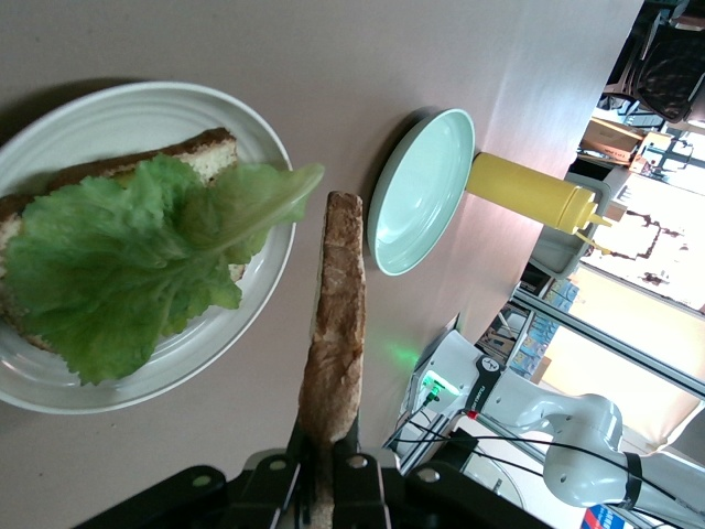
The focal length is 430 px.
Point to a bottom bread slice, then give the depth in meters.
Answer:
(210, 154), 0.249 meters

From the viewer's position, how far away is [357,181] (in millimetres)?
408

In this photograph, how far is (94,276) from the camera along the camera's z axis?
214mm

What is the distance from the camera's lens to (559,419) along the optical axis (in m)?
0.85

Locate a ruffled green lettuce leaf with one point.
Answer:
[122,266]

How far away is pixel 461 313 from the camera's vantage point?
39.75 inches

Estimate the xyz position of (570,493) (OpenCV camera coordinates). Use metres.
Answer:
(0.373, 0.390, 0.736)

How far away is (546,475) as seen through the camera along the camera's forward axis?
0.77 metres

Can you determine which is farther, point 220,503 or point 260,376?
point 260,376

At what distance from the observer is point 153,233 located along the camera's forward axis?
0.23 m

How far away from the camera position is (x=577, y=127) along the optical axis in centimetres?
111.4

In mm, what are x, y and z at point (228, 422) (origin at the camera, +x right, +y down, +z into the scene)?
(-127, 152, 422)

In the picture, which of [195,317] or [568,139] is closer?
[195,317]

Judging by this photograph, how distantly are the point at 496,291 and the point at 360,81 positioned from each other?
102.1 cm

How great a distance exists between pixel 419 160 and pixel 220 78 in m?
0.27

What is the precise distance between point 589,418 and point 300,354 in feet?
2.16

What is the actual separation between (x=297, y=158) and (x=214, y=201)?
104 mm

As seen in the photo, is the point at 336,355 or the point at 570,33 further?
the point at 570,33

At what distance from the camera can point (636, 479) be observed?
0.73 metres
